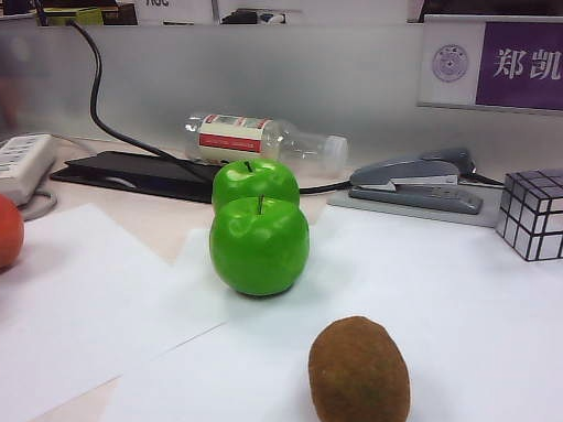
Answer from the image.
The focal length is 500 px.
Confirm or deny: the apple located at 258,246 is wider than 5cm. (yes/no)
yes
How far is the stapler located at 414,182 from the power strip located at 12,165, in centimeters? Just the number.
45.4
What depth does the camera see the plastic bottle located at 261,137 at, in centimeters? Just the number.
59.5
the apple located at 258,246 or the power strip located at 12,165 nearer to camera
apple
